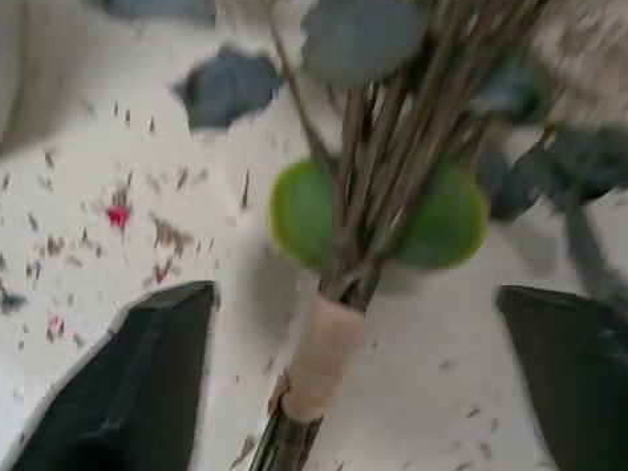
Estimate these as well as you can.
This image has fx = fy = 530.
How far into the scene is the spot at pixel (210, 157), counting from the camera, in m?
0.141 m.
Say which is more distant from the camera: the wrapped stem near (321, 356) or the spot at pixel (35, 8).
The spot at pixel (35, 8).
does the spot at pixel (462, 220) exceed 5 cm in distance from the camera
Yes.
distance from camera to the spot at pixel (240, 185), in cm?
14.2 cm.
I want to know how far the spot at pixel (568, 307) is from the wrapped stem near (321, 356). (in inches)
2.1 in.
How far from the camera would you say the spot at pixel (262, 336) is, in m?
0.138 m.
